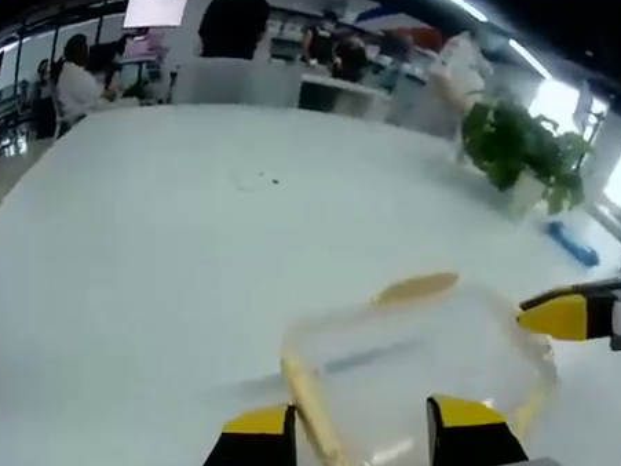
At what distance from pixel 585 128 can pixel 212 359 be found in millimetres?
2564

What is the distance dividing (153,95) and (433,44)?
403.1 cm

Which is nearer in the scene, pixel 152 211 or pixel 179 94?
pixel 152 211

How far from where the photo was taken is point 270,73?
2.945 ft

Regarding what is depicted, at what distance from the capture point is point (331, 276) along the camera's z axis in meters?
0.307

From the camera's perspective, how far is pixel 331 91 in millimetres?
3026

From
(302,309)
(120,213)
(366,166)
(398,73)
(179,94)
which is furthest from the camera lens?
(398,73)

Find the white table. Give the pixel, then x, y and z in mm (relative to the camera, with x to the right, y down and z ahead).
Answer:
[148,281], at (-163, 42, 256)

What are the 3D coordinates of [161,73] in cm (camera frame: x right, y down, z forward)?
(-191.4, -199.1, 289.6)

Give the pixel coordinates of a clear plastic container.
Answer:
(416, 378)

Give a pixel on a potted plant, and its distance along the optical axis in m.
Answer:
(518, 150), 0.519 m

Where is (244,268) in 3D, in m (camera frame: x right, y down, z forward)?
(-0.069, 0.034, 0.295)

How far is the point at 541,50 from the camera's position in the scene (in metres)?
2.823

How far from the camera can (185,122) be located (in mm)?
682

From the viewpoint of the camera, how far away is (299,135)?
697 mm

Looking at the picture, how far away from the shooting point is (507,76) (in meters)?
3.600

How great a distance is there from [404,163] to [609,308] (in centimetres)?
63.6

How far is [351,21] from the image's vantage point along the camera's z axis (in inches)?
143.66

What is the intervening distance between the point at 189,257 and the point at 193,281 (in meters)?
0.037

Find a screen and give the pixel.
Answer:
(153, 7)
